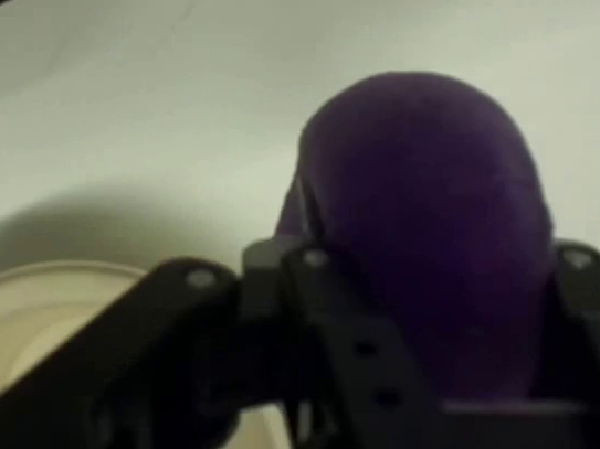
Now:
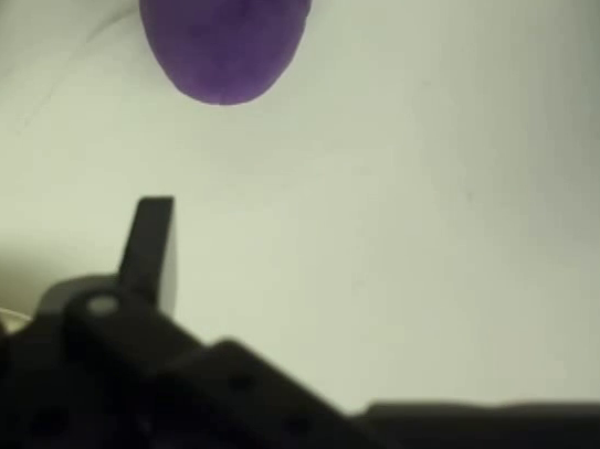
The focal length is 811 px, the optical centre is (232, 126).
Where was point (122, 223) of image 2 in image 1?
[282, 167]
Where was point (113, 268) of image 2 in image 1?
[265, 221]
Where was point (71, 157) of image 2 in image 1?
[215, 85]
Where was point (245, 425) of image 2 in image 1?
on the gripper
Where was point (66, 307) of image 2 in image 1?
on the gripper
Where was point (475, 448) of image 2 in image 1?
on the gripper
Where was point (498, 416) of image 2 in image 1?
on the gripper
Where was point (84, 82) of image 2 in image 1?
out of view
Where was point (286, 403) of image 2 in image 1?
on the gripper
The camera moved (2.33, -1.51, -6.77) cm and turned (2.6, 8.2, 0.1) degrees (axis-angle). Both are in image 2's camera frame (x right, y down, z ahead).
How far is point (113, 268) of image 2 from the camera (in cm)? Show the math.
Match in image 1: (265, 221)
Lens distortion: small
With the camera's turn undone = (265, 221) rotated by (-2.6, -8.2, -0.1) degrees = (149, 259)
Shift in x = 149 - 113 = 36 px
Pixels from centre = 149 - 232 = -83 px
Depth = (focal length · move right - pixels from centre · move ahead) / shift = (811 · 2.33 - (-83) · (-6.77)) / 36 = (1889.63 - 561.91) / 36 = 1327.72 / 36 = 36.9 cm
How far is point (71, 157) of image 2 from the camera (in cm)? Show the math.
Match in image 1: (215, 85)
Lens distortion: small
With the camera's turn undone = (215, 85) rotated by (-2.6, -8.2, -0.1) degrees = (98, 122)
Shift in y = 122 - 157 = -35 px
Pixels from centre = 122 - 126 = -4 px
Depth = (focal length · move down - pixels from centre · move ahead) / shift = (811 · (-1.51) - (-4) · (-6.77)) / (-35) = (-1224.61 - 27.08) / (-35) = -1251.69 / (-35) = 35.8 cm
